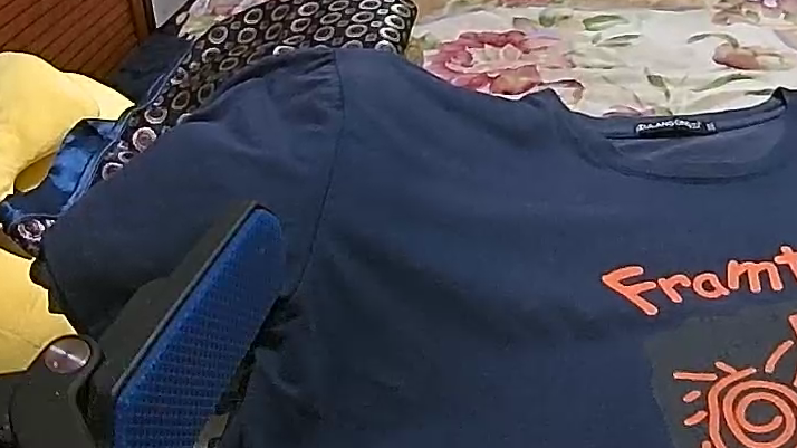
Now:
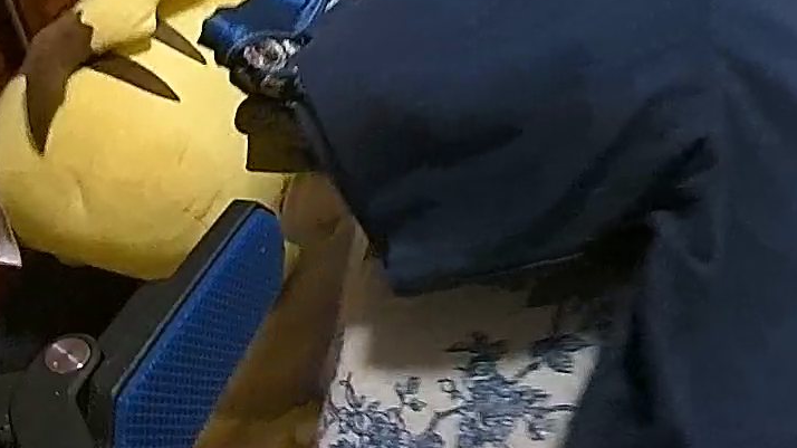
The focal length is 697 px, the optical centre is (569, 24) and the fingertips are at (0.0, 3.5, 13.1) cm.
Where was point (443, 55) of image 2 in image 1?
[133, 235]
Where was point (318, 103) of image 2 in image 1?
[54, 267]
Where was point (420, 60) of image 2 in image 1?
[118, 239]
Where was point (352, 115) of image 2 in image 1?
[74, 276]
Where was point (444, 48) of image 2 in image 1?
[135, 231]
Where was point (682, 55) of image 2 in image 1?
[297, 239]
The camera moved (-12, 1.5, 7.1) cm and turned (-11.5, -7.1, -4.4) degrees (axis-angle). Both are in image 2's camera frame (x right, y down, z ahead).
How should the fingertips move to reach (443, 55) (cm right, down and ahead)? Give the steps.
In image 1: (133, 235)
Lens distortion: too large to triangulate
Estimated depth ≈ 20.4 cm
Right of the camera = (x − centre x) × depth ÷ focal length = (443 − 569) × 20.4 ÷ 697 = -3.7 cm
Down from the camera = (y − centre y) × depth ÷ focal length = (55 − 24) × 20.4 ÷ 697 = 0.9 cm
From the fingertips = (right, down, depth) − fingertips = (-3.7, 0.9, 20.4) − (0.0, 3.5, 13.1) = (-3.7, -2.6, 7.3) cm
Between the fingers? no
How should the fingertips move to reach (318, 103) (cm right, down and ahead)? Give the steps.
In image 1: (54, 267)
Lens distortion: too large to triangulate
Estimated depth ≈ 18.8 cm
Right of the camera ≈ -7.1 cm
Down from the camera ≈ 2.2 cm
From the fingertips = (right, down, depth) − fingertips = (-7.1, 2.2, 18.8) − (0.0, 3.5, 13.1) = (-7.1, -1.3, 5.7) cm
Between the fingers? no
